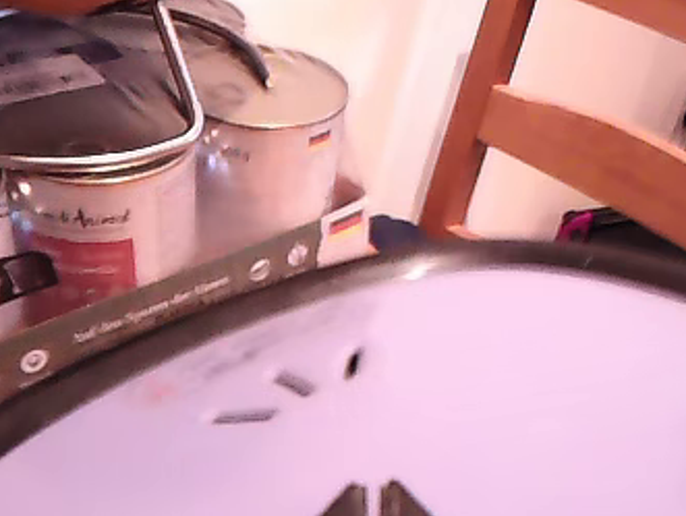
From the camera's viewpoint, the closer of the spot at column 305, row 233 and the spot at column 112, row 255 is the spot at column 112, row 255.
The depth of the spot at column 355, row 502 is 12 cm.
Along the viewing axis, the spot at column 243, row 61 lies beyond the spot at column 36, row 253 by 13 cm.
